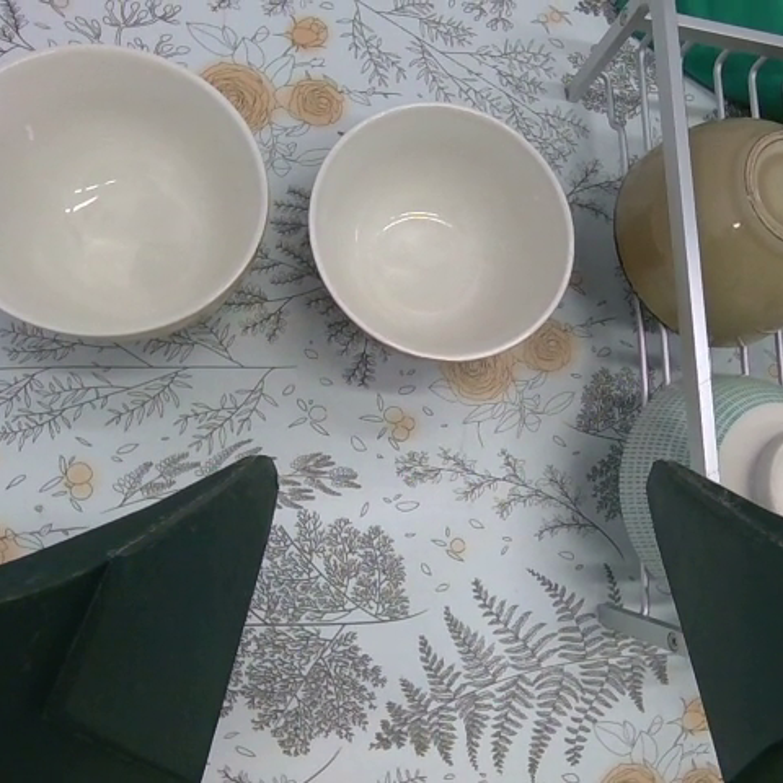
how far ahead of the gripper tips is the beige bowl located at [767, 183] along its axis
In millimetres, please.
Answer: 161 millimetres
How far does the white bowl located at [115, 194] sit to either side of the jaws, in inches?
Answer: left by 6.2 inches
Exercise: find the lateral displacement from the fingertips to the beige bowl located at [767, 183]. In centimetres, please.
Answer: right by 12.8 centimetres
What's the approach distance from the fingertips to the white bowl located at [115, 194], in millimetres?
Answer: 170 millimetres
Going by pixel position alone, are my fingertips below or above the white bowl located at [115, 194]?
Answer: below
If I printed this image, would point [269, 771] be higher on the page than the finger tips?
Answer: no
